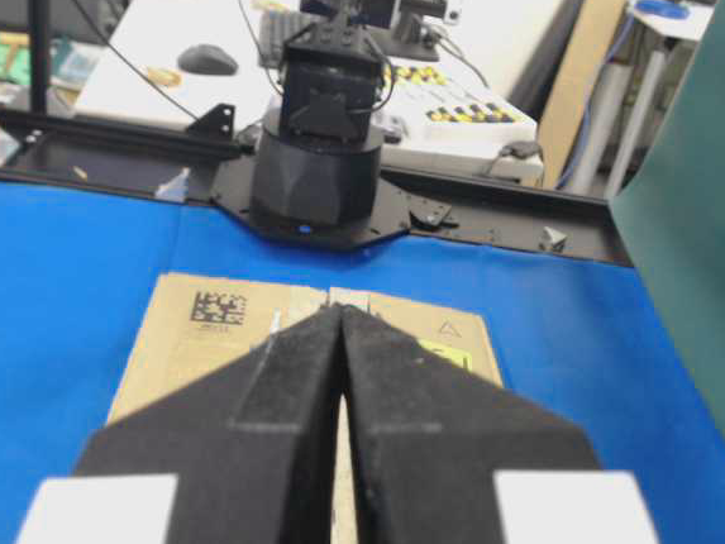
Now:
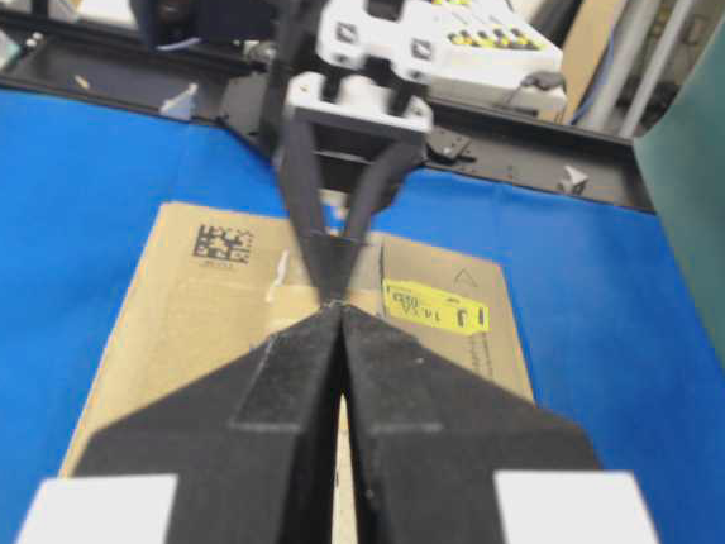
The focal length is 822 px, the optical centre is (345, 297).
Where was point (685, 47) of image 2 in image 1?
[659, 114]
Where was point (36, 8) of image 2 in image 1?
[34, 106]
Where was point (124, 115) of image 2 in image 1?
[121, 200]
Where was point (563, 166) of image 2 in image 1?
[543, 227]
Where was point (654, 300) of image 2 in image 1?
[637, 348]
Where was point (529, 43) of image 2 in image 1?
[504, 116]
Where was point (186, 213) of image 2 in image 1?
[183, 282]
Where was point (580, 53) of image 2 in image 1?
[558, 125]
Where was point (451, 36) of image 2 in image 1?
[429, 113]
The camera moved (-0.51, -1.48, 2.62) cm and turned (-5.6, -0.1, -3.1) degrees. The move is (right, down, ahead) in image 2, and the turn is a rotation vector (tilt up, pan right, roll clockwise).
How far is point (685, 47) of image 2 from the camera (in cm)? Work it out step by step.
Match in image 1: (659, 114)
Lens distortion: small
Without the rotation = (659, 114) rotated by (5.6, 0.1, 3.1) degrees = (681, 45)
Shift in x = 681 - 685 = -4 px, too small to triangulate
Estimated depth ~ 304.9 cm
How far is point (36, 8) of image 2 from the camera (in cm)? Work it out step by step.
Match in image 1: (34, 106)
Lens distortion: small
Without the rotation = (34, 106) rotated by (5.6, 0.1, 3.1) degrees = (40, 2)
Shift in y = 2 - 8 = -6 px, too small to triangulate
Estimated depth ~ 89.4 cm
